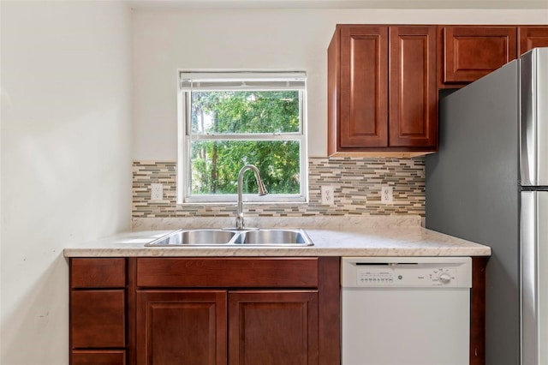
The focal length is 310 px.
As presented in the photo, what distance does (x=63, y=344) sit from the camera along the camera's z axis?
1.39 meters

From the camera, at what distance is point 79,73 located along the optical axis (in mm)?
1490

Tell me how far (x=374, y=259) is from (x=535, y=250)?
0.59 meters

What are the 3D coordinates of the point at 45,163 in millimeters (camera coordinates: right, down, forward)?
(-933, -79, 1284)

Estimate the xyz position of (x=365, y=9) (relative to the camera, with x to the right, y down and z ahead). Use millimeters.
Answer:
(604, -1142, 2080)

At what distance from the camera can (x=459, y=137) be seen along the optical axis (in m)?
1.60

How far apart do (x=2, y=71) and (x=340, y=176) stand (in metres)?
1.73

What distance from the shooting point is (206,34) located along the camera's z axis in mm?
2082

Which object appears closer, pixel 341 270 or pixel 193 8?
pixel 341 270

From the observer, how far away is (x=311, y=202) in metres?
2.09

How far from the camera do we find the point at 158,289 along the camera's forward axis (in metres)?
1.42

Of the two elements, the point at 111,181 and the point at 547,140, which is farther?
the point at 111,181

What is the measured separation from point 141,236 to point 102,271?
35 cm

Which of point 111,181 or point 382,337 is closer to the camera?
point 382,337

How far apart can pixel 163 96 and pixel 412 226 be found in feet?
6.08

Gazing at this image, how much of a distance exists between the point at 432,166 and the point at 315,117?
31.0 inches

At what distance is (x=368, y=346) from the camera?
1.41 meters

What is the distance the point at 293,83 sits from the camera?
2.11 meters

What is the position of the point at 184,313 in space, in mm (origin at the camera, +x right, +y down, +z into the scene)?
(-403, 588, 1415)

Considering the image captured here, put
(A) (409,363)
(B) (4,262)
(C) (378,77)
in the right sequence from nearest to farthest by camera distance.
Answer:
(B) (4,262)
(A) (409,363)
(C) (378,77)

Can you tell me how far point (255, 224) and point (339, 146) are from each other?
75 cm

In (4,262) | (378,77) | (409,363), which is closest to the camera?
(4,262)

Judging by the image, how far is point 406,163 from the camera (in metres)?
2.08
